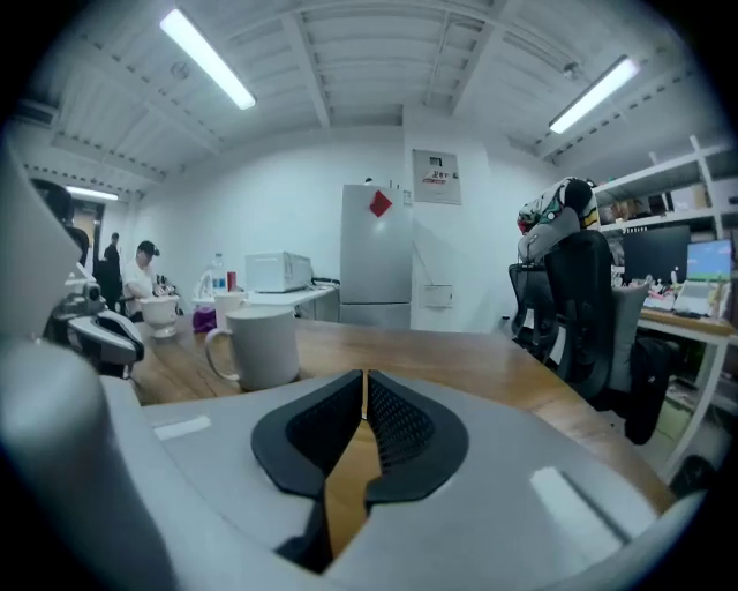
depth reading for point 234,156 = 1.74 metres
point 263,146 distance from point 329,277 = 2.06 metres
depth reading for point 245,150 = 1.73 metres
point 263,146 z-depth = 1.71 metres
true distance point 245,150 to point 385,254 = 2.58 metres
farther one between point 462,141 and point 385,254 = point 462,141
camera range to point 400,319 = 1.25 metres
